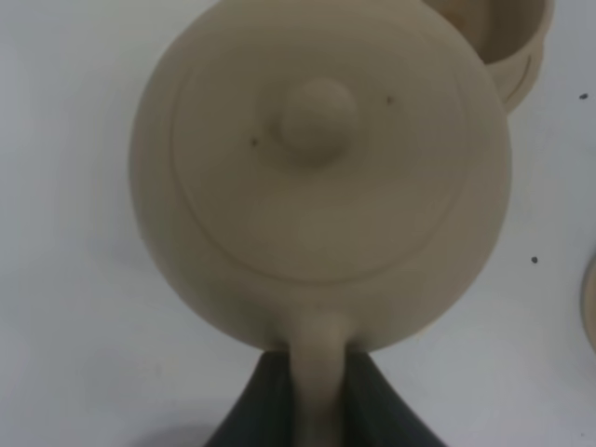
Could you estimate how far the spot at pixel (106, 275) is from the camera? The spot at pixel (106, 275) is at a depth of 268 mm.
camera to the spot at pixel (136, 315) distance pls The range from the camera to the spot at pixel (136, 315) is 267 mm.
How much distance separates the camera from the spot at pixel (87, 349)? From the lens, the spot at pixel (87, 349) is about 271 mm away.
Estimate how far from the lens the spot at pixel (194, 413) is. The distance from the camera to the spot at pixel (194, 413) is 266 mm.
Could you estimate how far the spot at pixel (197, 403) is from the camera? The distance from the camera to the spot at pixel (197, 403) is 266 mm.
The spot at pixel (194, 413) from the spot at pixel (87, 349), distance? The distance separating the spot at pixel (194, 413) and the spot at pixel (87, 349) is roughly 59 mm.
